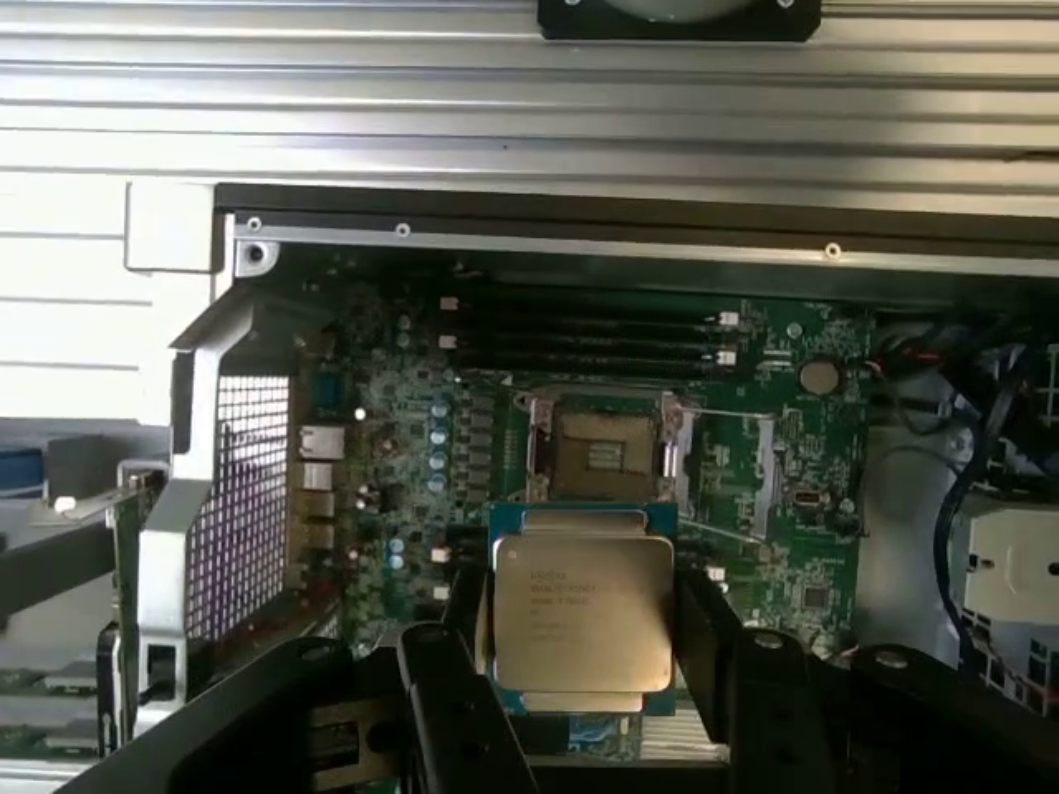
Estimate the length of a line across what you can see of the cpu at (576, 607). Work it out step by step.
Physical size ≈ 4.2 cm
Edge pixels: (575, 711), (577, 506)
Size in pixels = sqrt((577 - 575)^2 + (711 - 506)^2) = 205 px
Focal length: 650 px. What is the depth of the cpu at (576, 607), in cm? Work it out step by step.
Distance = focal length * physical size / size in pixels = 650 * 4.2 / 205 = 13.3 cm
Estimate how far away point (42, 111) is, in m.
0.397
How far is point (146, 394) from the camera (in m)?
0.235
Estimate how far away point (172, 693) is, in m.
0.223
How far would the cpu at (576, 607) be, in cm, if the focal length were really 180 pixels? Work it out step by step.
Distance = focal length * physical size / size in pixels = 180 * 4.2 / 205 = 3.7 cm
